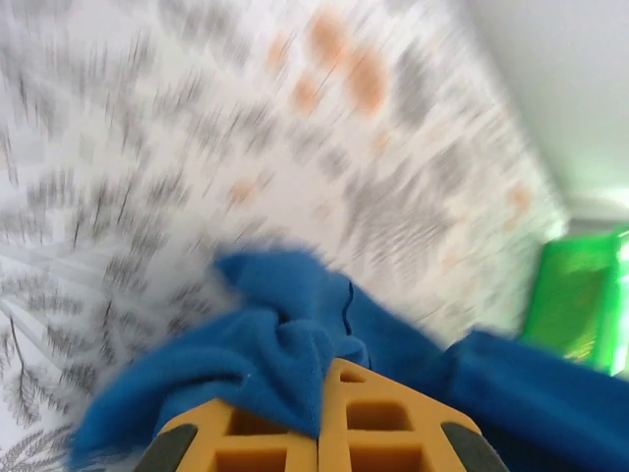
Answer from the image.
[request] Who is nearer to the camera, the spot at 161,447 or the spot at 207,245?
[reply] spot at 161,447
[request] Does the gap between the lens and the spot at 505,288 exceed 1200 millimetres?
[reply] No.
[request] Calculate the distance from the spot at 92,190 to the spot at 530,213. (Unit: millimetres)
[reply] 564
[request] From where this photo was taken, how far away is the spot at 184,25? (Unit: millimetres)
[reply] 165
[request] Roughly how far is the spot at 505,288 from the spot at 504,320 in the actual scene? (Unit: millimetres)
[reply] 45
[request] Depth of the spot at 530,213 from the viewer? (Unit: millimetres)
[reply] 548
